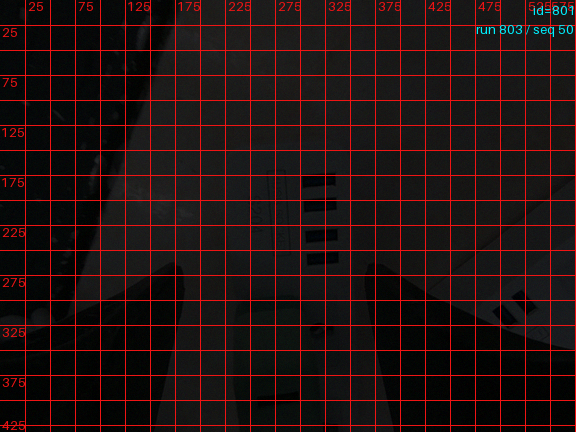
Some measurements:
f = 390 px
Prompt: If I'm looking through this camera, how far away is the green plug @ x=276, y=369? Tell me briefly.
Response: Estimated at 11.4 cm.

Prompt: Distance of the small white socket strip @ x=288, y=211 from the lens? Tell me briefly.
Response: Looks like 14.8 cm.

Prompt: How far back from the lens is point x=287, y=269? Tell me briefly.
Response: Estimated at 15.3 cm.

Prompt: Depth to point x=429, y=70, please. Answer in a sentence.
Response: It's about 16.6 cm away.

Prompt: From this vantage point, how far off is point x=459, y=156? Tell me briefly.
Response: Close to 17.5 cm.

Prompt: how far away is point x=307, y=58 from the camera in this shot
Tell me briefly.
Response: Close to 16.4 cm.

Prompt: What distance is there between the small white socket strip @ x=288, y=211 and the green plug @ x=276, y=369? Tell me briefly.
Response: Somewhere around 5.8 cm.

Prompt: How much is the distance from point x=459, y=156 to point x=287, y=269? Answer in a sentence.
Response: They're about 9.4 cm apart.

